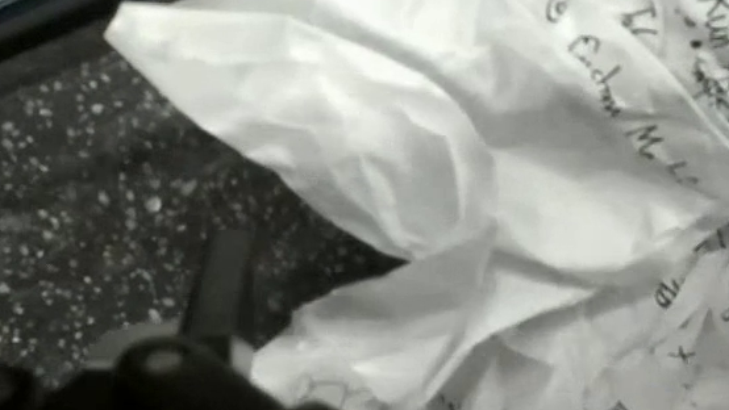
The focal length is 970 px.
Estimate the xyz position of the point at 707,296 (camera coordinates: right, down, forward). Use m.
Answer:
(0.062, 0.016, 0.180)

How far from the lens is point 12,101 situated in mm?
188

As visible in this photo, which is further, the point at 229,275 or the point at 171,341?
the point at 229,275

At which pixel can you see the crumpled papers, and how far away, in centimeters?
(577,164), 17.5 centimeters

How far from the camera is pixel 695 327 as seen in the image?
0.594 ft

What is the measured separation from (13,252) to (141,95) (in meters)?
0.049

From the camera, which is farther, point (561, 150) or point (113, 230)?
point (113, 230)

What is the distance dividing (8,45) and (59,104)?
0.200 m

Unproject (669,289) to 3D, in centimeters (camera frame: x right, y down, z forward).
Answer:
(5.6, 1.5, 18.1)

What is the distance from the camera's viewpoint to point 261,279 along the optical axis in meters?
0.207

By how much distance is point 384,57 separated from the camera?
17.0 centimetres

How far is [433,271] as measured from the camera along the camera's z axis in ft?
0.562

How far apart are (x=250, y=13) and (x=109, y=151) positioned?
4.5cm

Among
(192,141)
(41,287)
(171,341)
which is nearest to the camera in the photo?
(171,341)

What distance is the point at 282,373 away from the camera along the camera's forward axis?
17.0cm

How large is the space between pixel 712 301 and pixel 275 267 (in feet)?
0.281

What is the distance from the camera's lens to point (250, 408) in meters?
0.103

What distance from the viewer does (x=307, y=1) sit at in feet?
0.559
